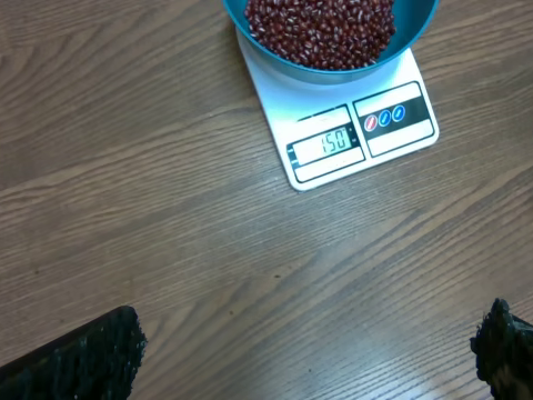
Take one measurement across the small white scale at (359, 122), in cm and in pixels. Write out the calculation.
True size ≈ 15.1 cm
Edge pixels: (265, 114), (415, 60)
Size in the image = √((415 - 265)² + (114 - 60)²) = 159 px
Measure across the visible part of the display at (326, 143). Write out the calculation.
True size ≈ 5.2 cm
Edge pixels: (297, 154), (349, 136)
Size in the image = √((349 - 297)² + (154 - 136)²) = 55 px
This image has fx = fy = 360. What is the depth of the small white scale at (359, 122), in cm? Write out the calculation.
Depth = focal length · true size / size in the image = 360 · 15.1 / 159 = 34.2 cm
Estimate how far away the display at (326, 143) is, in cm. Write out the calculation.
Depth = focal length · true size / size in the image = 360 · 5.2 / 55 = 34.0 cm
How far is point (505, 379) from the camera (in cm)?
8.8
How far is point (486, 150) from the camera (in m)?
0.365
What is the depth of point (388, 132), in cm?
34.2
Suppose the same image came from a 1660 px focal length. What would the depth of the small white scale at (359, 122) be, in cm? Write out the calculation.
Depth = focal length · true size / size in the image = 1660 · 15.1 / 159 = 157.6 cm
